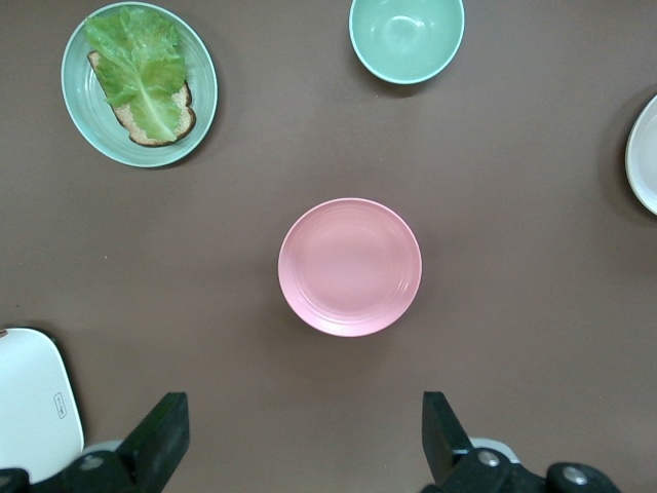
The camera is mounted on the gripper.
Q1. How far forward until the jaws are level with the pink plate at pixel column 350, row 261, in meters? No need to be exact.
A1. About 0.41 meters, forward only.

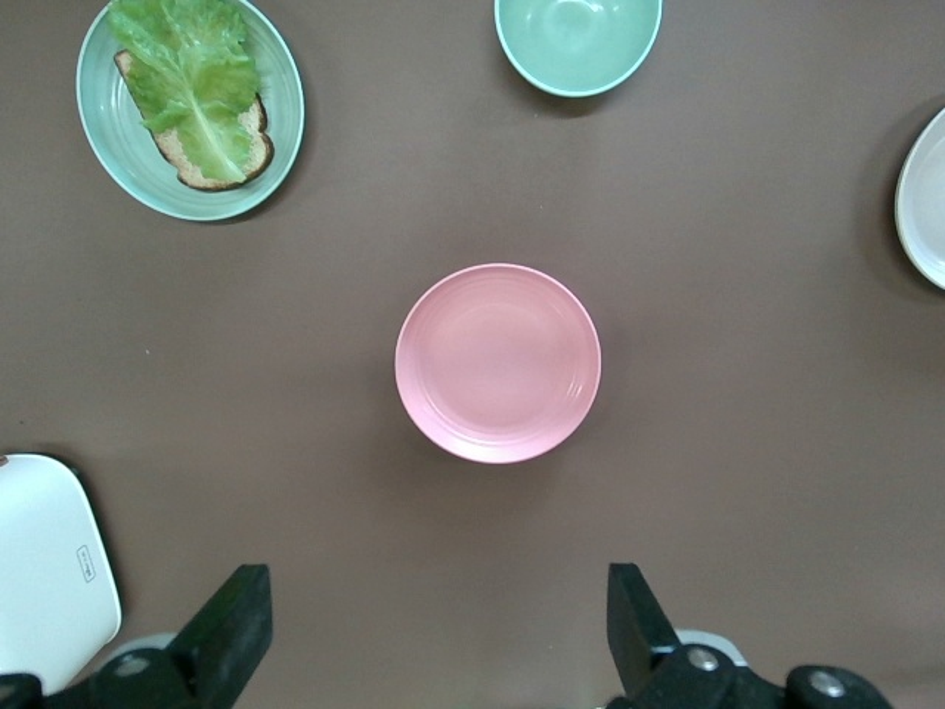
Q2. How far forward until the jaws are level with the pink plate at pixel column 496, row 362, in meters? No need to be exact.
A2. About 0.41 meters, forward only.

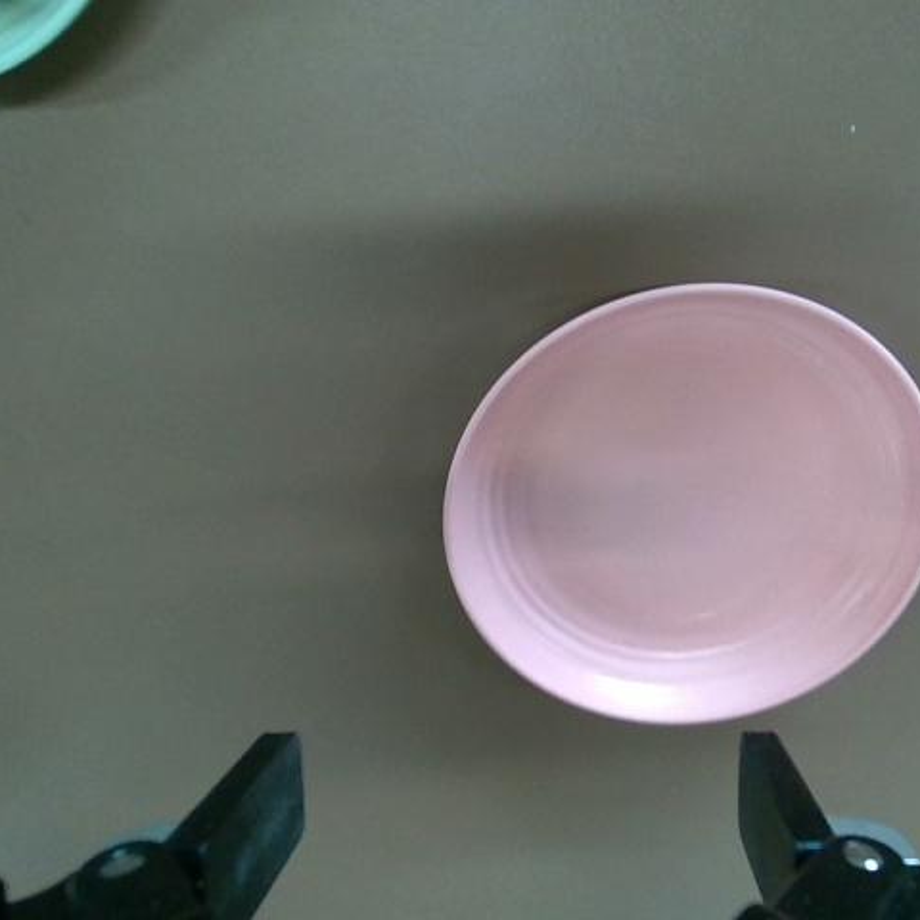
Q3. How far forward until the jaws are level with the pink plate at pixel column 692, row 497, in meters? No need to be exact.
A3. About 0.15 meters, forward only.

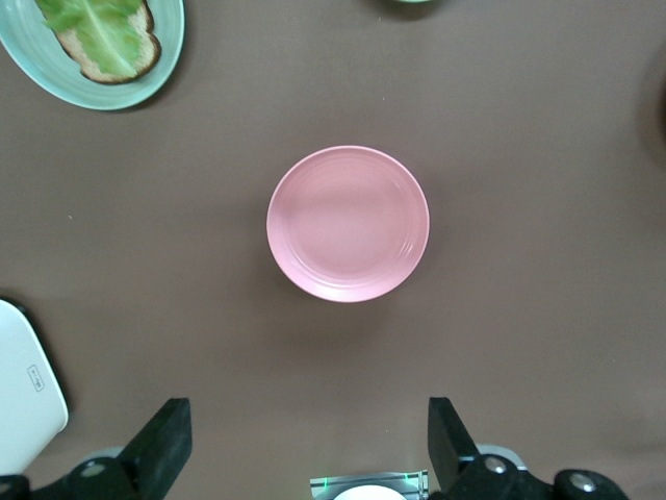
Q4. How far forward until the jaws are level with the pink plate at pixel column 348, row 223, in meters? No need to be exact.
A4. About 0.35 meters, forward only.

